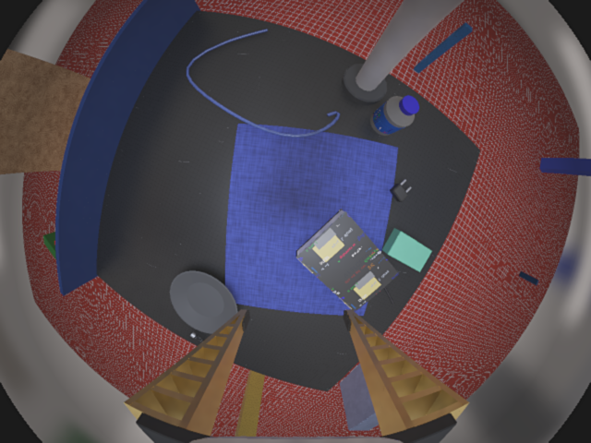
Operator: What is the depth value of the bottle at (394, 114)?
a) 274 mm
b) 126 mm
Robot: a
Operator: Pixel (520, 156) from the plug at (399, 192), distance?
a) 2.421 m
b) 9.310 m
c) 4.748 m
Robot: a
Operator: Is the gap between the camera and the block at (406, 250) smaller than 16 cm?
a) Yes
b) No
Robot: b
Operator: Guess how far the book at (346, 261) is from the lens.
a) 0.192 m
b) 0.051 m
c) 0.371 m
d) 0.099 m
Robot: c
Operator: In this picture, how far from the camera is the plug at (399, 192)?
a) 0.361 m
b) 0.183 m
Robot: a
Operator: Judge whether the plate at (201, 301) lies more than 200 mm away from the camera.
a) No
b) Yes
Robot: b
